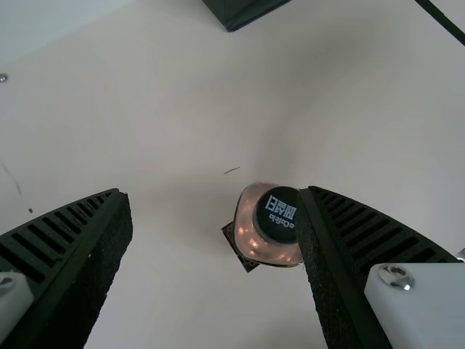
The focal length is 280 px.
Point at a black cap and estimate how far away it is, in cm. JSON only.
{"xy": [275, 209], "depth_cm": 19.1}
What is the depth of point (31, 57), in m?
0.42
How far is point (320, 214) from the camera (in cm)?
10.1
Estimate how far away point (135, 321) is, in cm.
31.9
